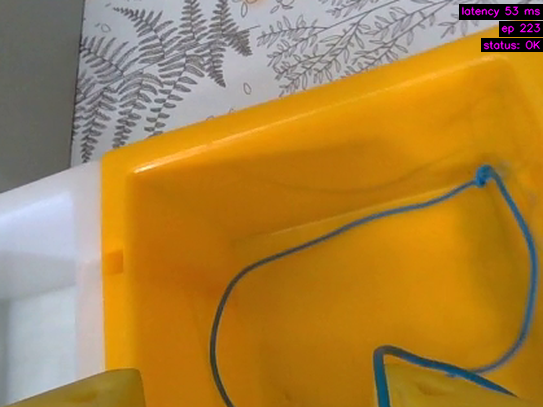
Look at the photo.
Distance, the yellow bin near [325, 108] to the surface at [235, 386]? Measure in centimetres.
10.3
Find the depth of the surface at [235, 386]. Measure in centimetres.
17.5
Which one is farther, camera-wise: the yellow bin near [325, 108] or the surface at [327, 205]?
surface at [327, 205]
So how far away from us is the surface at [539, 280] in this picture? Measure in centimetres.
15.1
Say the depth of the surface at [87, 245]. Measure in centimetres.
13.8
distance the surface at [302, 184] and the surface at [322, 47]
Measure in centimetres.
9.0
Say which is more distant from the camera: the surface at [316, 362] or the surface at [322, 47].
surface at [322, 47]
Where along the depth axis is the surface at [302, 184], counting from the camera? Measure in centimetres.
16.6
